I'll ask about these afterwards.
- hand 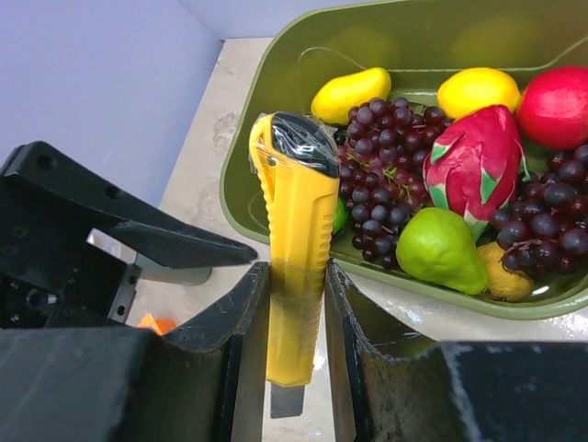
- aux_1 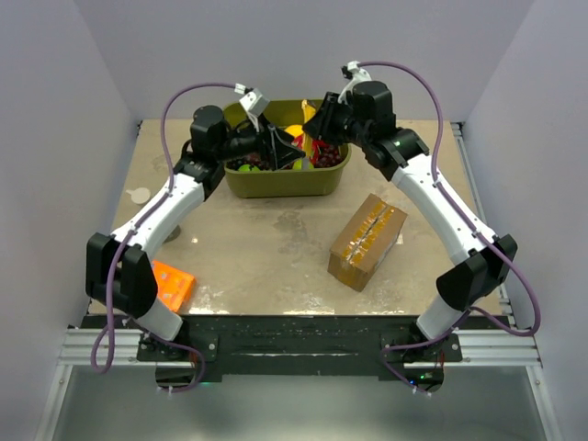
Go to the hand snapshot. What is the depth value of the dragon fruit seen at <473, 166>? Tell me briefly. I'd estimate 341 millimeters.
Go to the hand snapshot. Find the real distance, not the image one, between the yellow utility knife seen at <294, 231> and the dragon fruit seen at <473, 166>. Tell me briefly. Somewhere around 275 millimeters.
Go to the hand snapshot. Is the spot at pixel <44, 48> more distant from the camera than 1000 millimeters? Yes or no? No
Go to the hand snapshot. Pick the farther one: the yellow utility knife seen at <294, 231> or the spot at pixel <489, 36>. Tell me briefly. Farther: the spot at pixel <489, 36>
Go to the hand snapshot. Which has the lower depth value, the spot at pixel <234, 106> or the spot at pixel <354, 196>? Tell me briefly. The spot at pixel <354, 196> is closer.
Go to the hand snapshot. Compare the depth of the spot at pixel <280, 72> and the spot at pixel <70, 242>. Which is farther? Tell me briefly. Farther: the spot at pixel <280, 72>
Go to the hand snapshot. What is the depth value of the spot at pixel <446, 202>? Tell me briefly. The camera is 360 millimeters from the spot at pixel <446, 202>.
